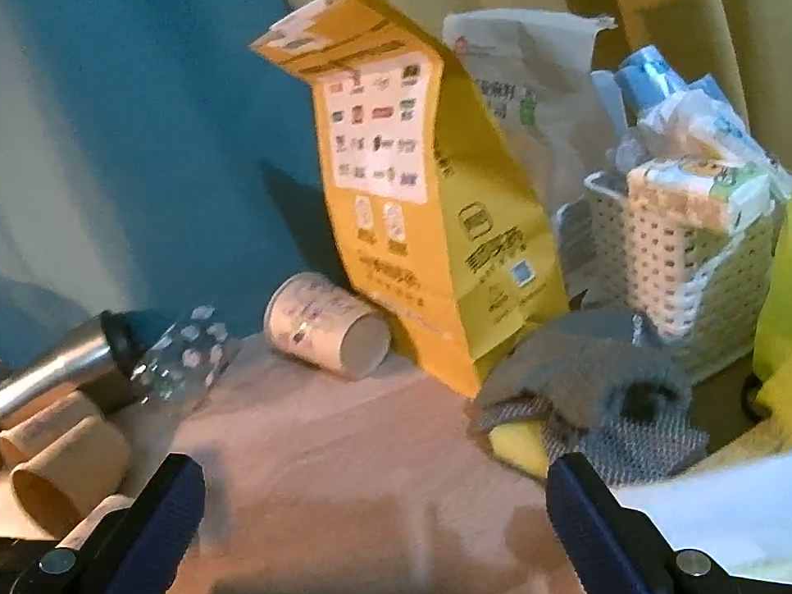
What's the range from the camera to the grey cloth? Roughly is fine.
Roughly 0.19 m.

What's the range from the camera to the paper cup at pixel (316, 321)? Roughly is fine.
Roughly 0.38 m.

What's the range from the camera to the yellow paper bag at pixel (439, 221)? Roughly is fine.
Roughly 0.26 m.

Planning a pinch grasp: is the paper cup at pixel (316, 321) narrower than the 0.11 m finger gap?
yep

The paper cup at pixel (316, 321), length end to end? Roughly is fine.
Looks like 0.10 m.

need distance the grey cloth at pixel (607, 395) to the paper cup at pixel (316, 321)
Roughly is fine.
That's roughly 0.23 m.

